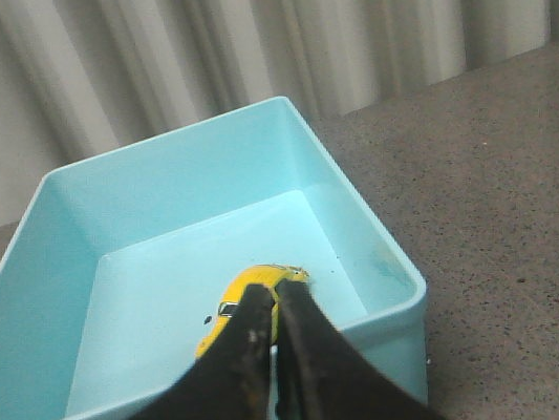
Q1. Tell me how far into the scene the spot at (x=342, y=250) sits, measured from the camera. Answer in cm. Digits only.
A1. 39.5

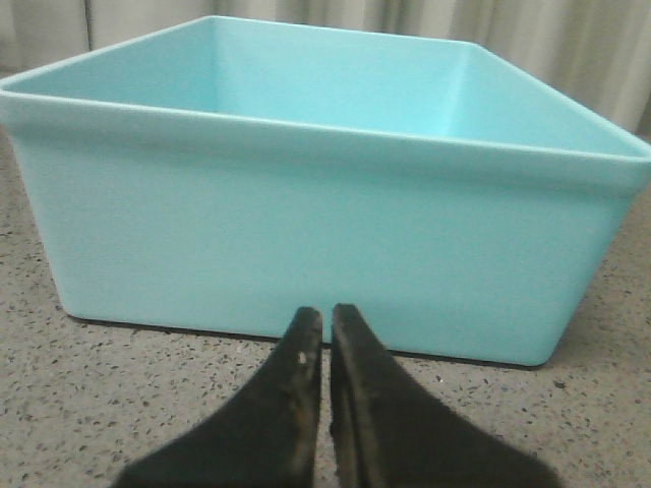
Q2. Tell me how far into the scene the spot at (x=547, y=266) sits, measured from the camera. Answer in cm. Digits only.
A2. 19.7

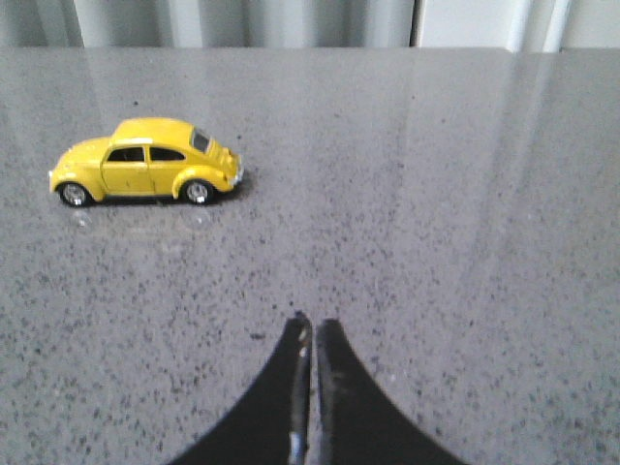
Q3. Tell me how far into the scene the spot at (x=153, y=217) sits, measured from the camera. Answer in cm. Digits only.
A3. 27.0

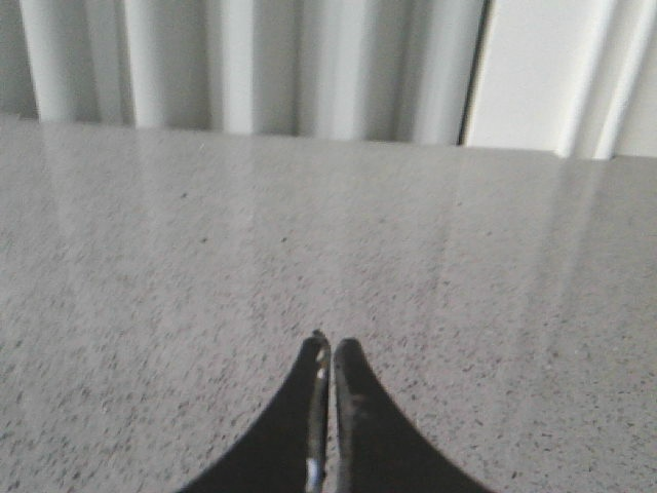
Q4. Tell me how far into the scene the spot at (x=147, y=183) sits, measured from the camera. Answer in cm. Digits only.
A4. 47.7

